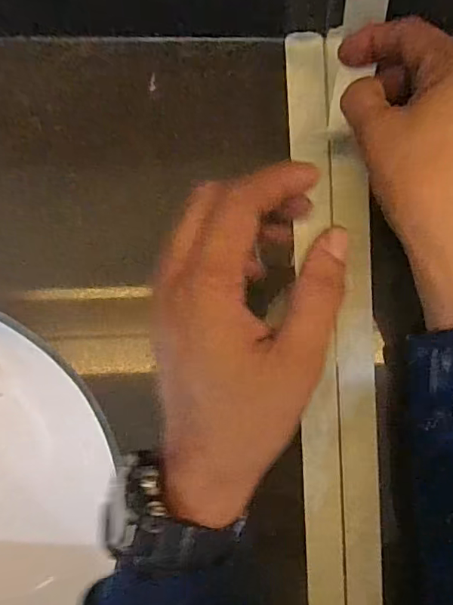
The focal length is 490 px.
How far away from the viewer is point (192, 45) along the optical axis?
35.5cm

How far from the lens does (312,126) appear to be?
341mm

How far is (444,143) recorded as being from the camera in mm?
247

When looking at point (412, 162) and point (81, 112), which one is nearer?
point (412, 162)

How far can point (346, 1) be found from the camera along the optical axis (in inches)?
11.51

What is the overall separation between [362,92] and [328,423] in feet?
0.634

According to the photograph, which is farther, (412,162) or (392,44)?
(392,44)

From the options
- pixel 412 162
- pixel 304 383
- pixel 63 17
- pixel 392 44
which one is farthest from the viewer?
pixel 63 17

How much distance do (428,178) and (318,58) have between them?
14.0 centimetres

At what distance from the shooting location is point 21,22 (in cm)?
45.2

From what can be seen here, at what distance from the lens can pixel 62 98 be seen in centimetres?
36.6

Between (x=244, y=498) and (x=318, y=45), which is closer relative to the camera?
(x=244, y=498)

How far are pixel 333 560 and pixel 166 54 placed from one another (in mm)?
345

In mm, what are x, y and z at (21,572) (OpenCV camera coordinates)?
(-202, 268, 469)

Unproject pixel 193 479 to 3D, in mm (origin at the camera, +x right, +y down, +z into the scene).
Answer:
(-15, 80, 212)

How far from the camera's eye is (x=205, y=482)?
0.212 meters

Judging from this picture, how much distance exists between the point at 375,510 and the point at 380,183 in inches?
7.98

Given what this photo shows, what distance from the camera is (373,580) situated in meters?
0.288

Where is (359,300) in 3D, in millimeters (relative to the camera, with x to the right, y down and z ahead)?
(89, 0, 321)

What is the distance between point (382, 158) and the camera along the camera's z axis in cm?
26.7

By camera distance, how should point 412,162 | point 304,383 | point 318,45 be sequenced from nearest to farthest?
1. point 304,383
2. point 412,162
3. point 318,45

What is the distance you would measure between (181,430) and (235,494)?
0.040m

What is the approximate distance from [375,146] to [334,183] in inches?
2.52
